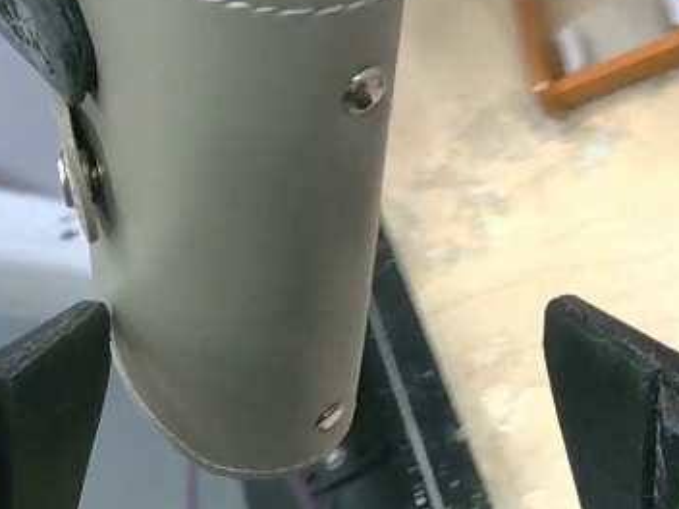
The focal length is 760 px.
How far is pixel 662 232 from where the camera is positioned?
1.403 ft

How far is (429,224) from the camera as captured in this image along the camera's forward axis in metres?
0.525

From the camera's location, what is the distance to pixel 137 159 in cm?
10.6

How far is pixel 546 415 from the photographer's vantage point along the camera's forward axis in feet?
1.415

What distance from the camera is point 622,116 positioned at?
1.531 feet

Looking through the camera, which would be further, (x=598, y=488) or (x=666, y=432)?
(x=598, y=488)

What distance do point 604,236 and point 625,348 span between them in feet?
1.166

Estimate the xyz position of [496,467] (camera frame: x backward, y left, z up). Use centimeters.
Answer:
(-43.9, -9.0, -12.2)

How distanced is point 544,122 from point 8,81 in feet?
1.474

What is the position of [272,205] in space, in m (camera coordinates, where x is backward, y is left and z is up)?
(-0.101, 0.009, 0.007)

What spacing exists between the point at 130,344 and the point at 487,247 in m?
0.380

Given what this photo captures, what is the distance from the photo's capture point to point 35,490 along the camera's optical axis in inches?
4.39

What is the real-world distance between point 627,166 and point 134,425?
1.401 feet

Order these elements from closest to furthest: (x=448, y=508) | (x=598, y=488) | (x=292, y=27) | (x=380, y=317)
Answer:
(x=292, y=27)
(x=598, y=488)
(x=448, y=508)
(x=380, y=317)

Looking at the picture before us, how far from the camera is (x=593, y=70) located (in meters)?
0.457

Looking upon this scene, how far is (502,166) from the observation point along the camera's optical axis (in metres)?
0.506

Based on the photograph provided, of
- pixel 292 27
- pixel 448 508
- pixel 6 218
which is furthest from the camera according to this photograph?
pixel 448 508

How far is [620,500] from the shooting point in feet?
0.368

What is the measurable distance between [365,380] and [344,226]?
41.5cm

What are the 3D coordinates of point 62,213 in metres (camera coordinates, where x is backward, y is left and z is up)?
(-0.391, 0.144, 0.022)

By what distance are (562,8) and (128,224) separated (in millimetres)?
465

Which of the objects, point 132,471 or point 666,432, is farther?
point 132,471

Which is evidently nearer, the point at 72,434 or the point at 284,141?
the point at 284,141
